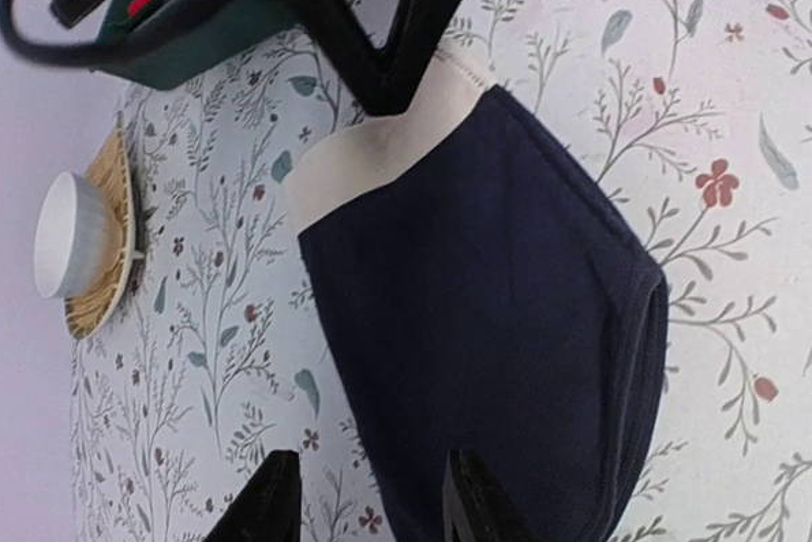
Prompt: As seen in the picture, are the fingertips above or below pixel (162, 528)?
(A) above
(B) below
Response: (A) above

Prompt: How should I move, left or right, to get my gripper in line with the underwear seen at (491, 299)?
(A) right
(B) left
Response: (A) right

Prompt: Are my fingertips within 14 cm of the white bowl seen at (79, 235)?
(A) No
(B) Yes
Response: (A) No

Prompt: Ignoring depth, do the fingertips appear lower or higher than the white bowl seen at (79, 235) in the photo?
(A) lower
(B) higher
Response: (A) lower

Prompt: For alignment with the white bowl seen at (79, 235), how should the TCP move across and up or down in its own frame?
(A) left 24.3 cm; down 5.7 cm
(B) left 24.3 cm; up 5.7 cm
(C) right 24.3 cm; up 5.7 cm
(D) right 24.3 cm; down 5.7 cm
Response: (A) left 24.3 cm; down 5.7 cm

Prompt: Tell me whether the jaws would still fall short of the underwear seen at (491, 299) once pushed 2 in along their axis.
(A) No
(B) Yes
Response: (B) Yes

